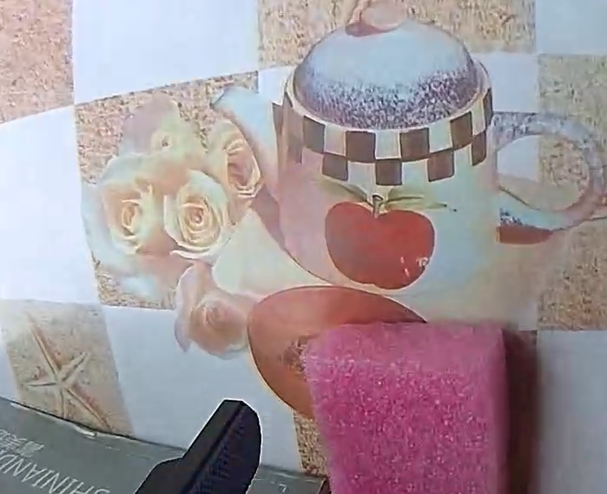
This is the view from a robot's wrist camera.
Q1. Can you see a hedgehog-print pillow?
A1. No.

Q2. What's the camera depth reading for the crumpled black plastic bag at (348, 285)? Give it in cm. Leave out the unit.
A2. No crumpled black plastic bag visible.

